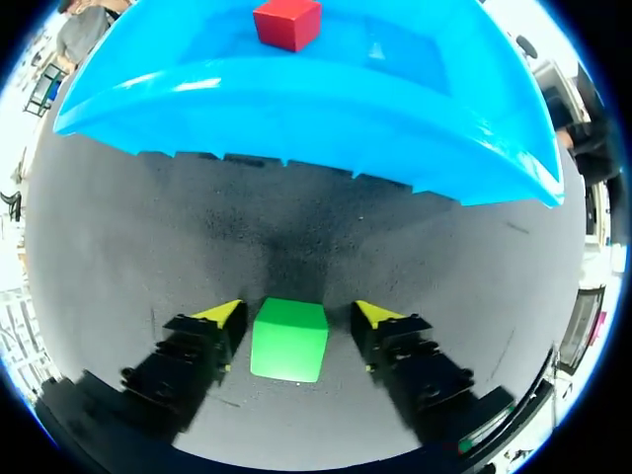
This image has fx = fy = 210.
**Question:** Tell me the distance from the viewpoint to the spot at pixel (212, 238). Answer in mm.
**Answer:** 102 mm

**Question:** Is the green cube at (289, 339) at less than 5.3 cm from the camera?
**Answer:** no

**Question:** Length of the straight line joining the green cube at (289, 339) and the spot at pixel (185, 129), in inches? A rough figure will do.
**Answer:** 3 in

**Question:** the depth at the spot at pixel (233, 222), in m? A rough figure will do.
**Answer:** 0.10 m

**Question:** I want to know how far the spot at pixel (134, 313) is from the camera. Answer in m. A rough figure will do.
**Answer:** 0.10 m

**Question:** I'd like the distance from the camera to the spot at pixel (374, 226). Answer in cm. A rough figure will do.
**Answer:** 10 cm

